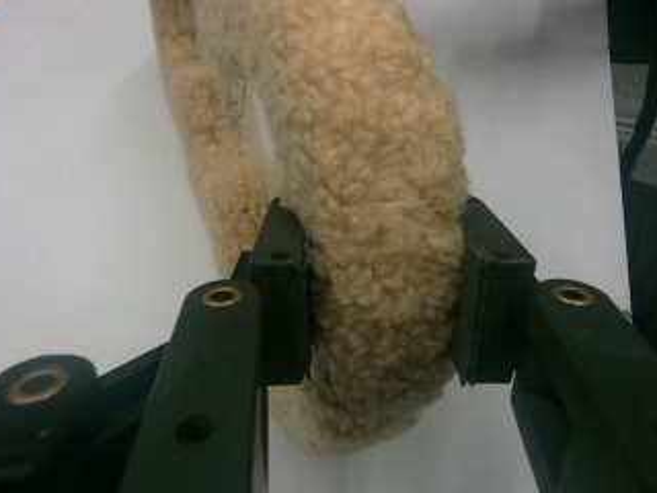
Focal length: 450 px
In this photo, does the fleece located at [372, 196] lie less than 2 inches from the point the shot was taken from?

No

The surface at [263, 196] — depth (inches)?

7.3 inches

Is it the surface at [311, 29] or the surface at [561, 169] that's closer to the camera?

The surface at [311, 29]

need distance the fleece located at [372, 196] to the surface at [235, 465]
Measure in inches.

2.2 inches

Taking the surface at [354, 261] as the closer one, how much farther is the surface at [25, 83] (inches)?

9.2 inches

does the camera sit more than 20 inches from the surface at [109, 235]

No

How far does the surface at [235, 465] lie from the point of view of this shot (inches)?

1.9 inches

